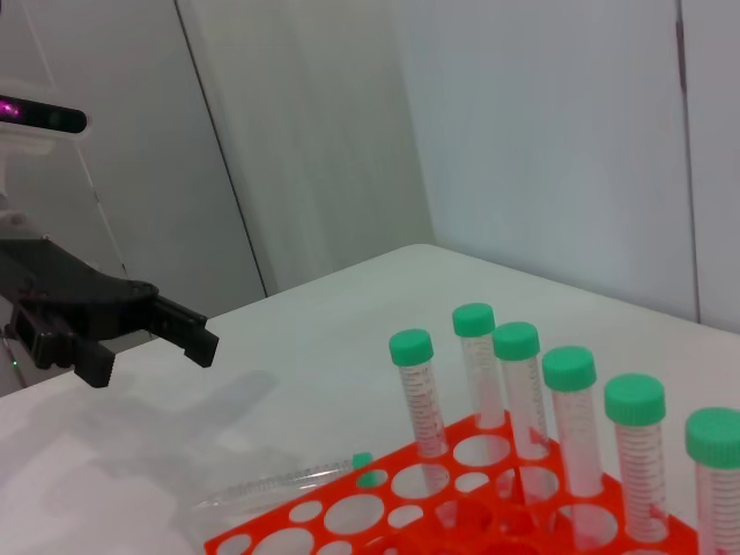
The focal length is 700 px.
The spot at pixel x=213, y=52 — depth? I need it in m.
Somewhere near 1.995 metres.
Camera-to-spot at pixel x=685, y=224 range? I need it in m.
Roughly 0.546 metres.
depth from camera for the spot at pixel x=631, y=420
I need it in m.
That's 0.253 metres.
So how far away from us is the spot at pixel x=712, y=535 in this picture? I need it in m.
It's roughly 0.238 metres from the lens.
